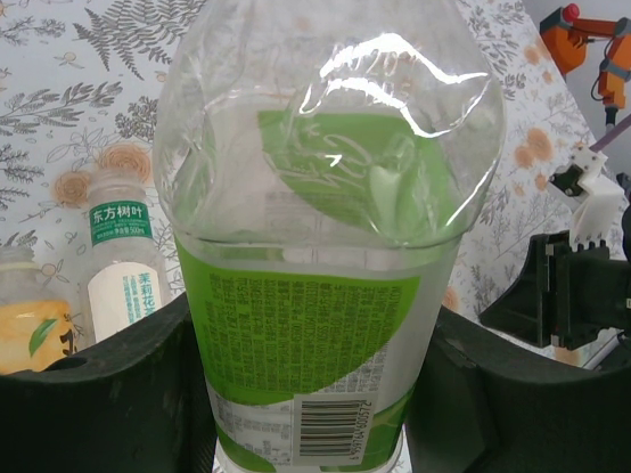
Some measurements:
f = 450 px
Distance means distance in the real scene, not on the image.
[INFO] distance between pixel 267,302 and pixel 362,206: 2.2 centimeters.
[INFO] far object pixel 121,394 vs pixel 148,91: Pixel 148,91.
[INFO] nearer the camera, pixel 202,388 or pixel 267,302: Pixel 267,302.
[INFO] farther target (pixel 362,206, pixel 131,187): Pixel 131,187.
